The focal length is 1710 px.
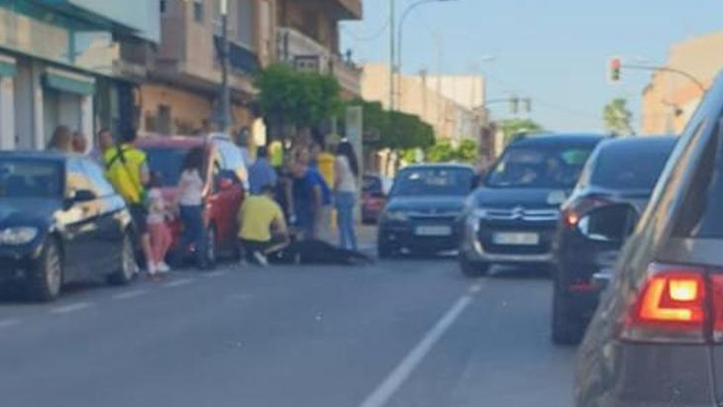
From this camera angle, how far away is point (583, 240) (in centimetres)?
1211

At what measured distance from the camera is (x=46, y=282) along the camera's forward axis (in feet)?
54.3

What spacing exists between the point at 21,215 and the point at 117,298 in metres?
1.69

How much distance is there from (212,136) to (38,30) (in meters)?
6.77

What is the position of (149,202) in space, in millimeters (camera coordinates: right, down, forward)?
(-2577, -18, 20916)

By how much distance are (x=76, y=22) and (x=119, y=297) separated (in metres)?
15.8

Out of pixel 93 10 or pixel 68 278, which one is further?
pixel 93 10

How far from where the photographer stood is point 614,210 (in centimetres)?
642

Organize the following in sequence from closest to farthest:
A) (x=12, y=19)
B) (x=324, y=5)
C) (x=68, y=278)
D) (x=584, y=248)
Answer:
(x=584, y=248) → (x=68, y=278) → (x=12, y=19) → (x=324, y=5)

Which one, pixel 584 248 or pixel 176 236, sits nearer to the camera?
pixel 584 248

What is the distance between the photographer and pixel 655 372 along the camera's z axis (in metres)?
4.15

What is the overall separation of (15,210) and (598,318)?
12534 millimetres

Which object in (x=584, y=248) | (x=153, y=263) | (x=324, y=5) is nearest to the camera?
(x=584, y=248)

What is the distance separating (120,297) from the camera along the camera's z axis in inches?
708

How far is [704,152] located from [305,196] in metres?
21.6

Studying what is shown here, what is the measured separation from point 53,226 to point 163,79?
24.0 m

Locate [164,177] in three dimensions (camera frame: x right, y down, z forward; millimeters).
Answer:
(-2730, -361, 23807)

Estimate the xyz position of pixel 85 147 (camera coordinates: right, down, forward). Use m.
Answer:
(-3.93, -0.79, 24.54)

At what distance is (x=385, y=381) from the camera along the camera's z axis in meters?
11.1

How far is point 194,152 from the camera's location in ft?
76.0

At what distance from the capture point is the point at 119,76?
36591mm

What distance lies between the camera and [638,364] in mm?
4201
